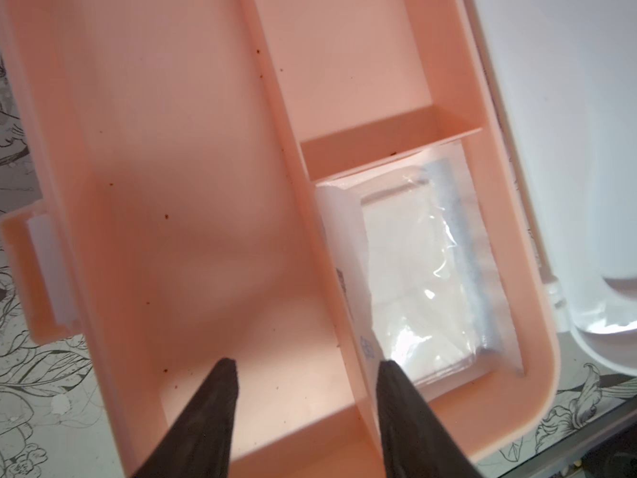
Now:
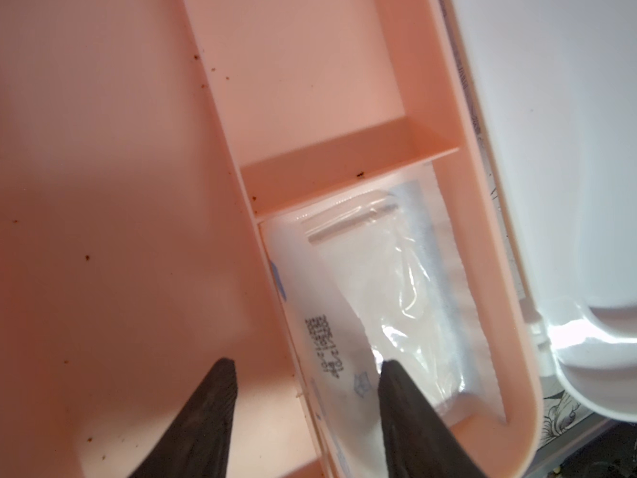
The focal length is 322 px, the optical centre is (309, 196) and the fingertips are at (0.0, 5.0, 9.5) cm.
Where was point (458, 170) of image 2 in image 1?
[481, 149]
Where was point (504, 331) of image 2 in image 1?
[523, 293]
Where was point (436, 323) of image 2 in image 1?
[462, 286]
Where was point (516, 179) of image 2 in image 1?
[533, 157]
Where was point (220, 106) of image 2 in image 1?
[283, 92]
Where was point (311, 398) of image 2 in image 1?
[349, 348]
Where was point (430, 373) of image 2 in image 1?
[457, 330]
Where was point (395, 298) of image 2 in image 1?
[427, 260]
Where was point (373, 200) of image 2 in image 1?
[409, 174]
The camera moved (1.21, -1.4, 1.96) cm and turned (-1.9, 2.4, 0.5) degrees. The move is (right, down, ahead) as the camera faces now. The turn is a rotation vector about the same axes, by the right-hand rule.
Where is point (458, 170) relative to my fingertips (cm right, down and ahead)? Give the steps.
In image 1: (481, 149)
Lens distortion: small
Without the rotation = (481, 149) rotated by (1.9, -2.4, -0.5) degrees = (464, 138)
Parallax in y = 138 - 170 = -32 px
Pixels from centre = 138 - 196 = -58 px
Depth = (focal length * move down - pixels from centre * move ahead) / parallax = (322 * (-1.4) - (-58) * 1.96) / (-32) = (-450.8 - (-113.68)) / (-32) = -337.12 / (-32) = 10.5 cm
Right of the camera = (x - centre x) * depth / focal length = (458 - 309) * 10.5 / 322 = 4.9 cm
Down from the camera = (y - centre y) * depth / focal length = (170 - 196) * 10.5 / 322 = -0.8 cm
Offset = (right, down, depth) - fingertips = (4.9, -0.8, 10.5) - (0.0, 5.0, 9.5) = (4.9, -5.8, 1.0) cm
Between the fingers? no
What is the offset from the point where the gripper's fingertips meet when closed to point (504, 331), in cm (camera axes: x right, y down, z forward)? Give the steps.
In image 1: (523, 293)
Lens distortion: small
Without the rotation = (523, 293) rotated by (1.9, -2.4, -0.5) degrees = (503, 277)
Parallax in y = 277 - 331 = -54 px
Pixels from centre = 277 - 196 = 81 px
Depth = (focal length * move down - pixels from centre * move ahead) / parallax = (322 * (-1.4) - 81 * 1.96) / (-54) = (-450.8 - 158.76) / (-54) = -609.56 / (-54) = 11.3 cm
Right of the camera: about 6.9 cm
Down from the camera: about 4.5 cm
Offset = (right, down, depth) - fingertips = (6.9, 4.5, 11.3) - (0.0, 5.0, 9.5) = (6.9, -0.5, 1.8) cm
Between the fingers? no
